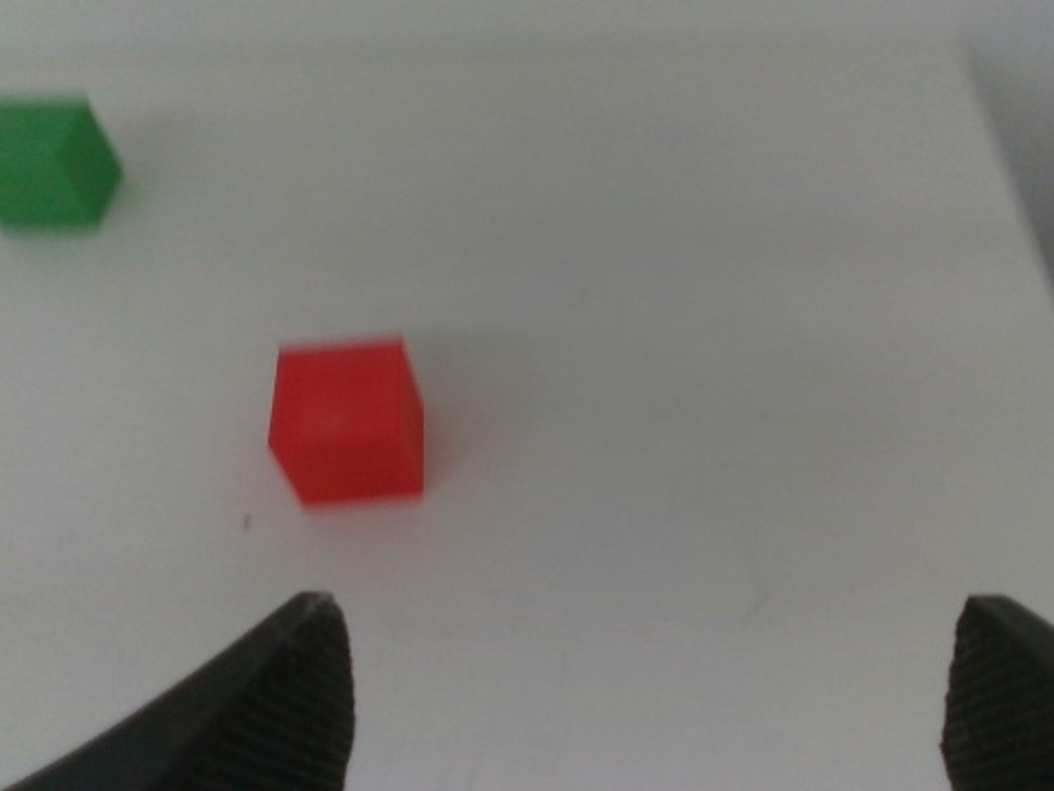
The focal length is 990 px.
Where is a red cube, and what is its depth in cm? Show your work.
Location: (345, 416)
Opposite edges: (338, 345), (352, 500)
Span in pixels = sqrt((352 - 338)**2 + (500 - 345)**2) = 156 px
True span ~ 6.5 cm
Distance from the camera = focal length * true span / span in pixels = 990 * 6.5 / 156 = 41.2 cm
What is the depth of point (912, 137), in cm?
57.6
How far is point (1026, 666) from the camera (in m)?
0.100
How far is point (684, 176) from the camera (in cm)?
56.0
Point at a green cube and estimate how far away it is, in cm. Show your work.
Location: (38, 163)
Opposite edges: (38, 99), (38, 227)
Span in pixels = 227 - 99 = 128 px
True span ~ 6.8 cm
Distance from the camera = focal length * true span / span in pixels = 990 * 6.8 / 128 = 52.6 cm
